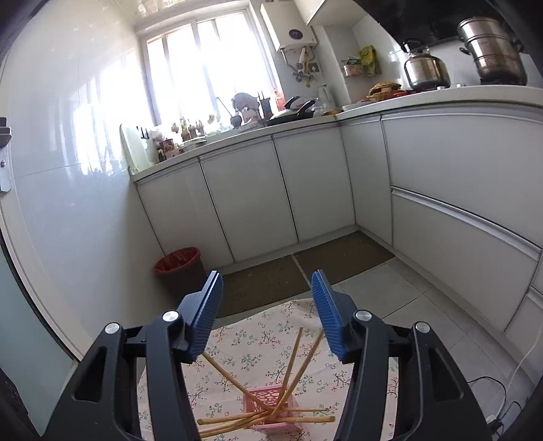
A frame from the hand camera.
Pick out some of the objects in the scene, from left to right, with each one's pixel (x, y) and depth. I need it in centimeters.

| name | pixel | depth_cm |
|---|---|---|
| trash can | [182, 272] | 88.3 |
| brown floor mat | [276, 280] | 110.1 |
| black frying pan | [288, 115] | 111.1 |
| brown floor mat | [341, 259] | 111.3 |

